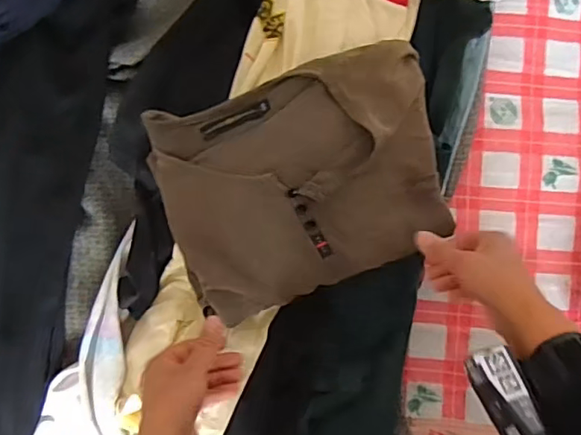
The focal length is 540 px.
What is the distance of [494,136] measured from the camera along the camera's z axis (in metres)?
0.600

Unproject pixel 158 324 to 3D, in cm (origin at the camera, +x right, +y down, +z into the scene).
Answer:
(-13.2, 10.7, 54.3)

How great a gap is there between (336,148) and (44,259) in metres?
0.330

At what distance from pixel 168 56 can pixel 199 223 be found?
0.584ft

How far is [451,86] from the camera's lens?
55.7 centimetres

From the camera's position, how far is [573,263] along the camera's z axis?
0.606 metres

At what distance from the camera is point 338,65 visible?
48.2 centimetres

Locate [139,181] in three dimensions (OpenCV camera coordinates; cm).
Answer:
(-15.5, -3.7, 55.5)

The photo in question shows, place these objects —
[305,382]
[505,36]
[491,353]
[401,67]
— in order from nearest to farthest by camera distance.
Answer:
[491,353] < [401,67] < [305,382] < [505,36]

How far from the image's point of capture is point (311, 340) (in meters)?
0.553

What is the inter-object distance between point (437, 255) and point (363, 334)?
12.2cm

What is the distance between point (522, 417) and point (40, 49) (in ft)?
1.769

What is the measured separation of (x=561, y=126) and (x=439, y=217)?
20.7 centimetres

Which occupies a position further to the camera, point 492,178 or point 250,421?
point 492,178

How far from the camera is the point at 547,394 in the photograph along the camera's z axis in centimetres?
38.8

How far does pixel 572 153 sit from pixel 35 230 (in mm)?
586

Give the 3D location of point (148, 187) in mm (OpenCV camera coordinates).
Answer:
(-144, -31, 551)

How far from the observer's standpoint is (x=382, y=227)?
0.506 metres

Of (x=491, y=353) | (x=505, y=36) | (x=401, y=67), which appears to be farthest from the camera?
(x=505, y=36)

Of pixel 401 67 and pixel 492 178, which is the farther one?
pixel 492 178

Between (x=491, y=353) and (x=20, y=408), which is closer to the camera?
(x=491, y=353)

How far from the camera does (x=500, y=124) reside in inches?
23.66

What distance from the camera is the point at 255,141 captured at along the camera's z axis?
1.595 ft
